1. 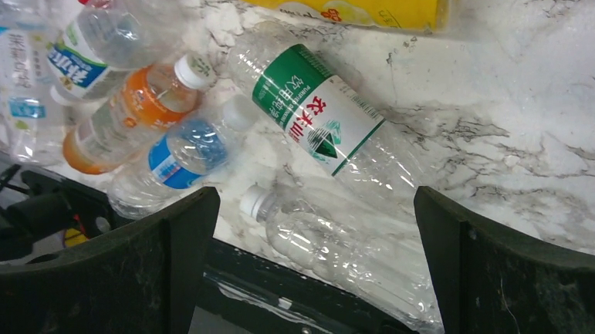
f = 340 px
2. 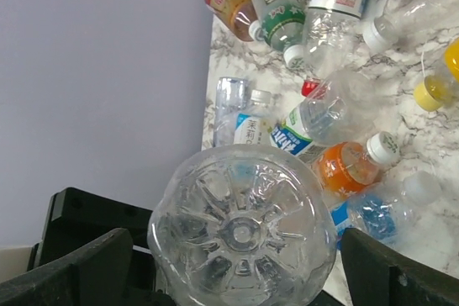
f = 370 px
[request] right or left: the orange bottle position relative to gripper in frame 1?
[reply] left
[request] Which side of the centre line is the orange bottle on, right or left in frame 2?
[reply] right
